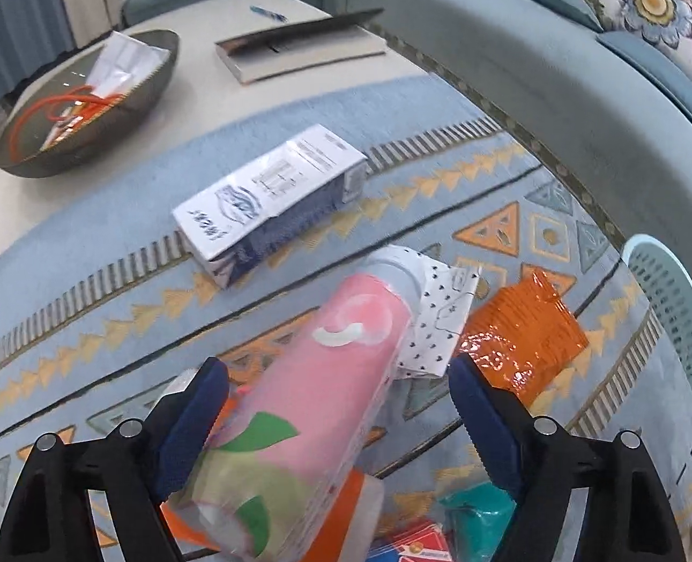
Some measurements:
The table mat at column 72, row 263 from the pink bottle at column 319, row 397, distance in meters? Leave out the unit.
Answer: 0.259
The spot at column 176, row 81 from the spotted paper scrap at column 442, row 317, distance in meters? Leave out the unit.
Answer: 0.437
The spot at column 363, row 418 from the spot at column 616, row 204, distance in meters? Leave out the unit.
Answer: 0.705
